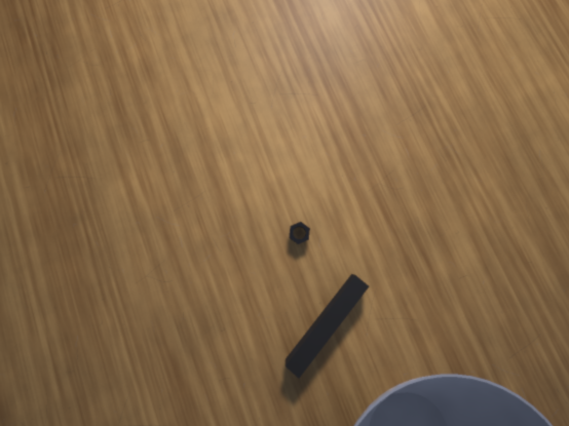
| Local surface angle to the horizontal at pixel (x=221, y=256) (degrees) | 0 |
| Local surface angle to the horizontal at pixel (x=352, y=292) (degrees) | 1 |
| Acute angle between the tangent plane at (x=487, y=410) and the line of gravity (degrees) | 29 |
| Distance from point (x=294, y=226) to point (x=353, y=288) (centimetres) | 7.9 |
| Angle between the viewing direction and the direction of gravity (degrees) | 7 |
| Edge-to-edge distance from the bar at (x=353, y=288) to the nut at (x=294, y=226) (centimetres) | 5.3 |
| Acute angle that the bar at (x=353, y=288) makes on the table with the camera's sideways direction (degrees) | 50 |
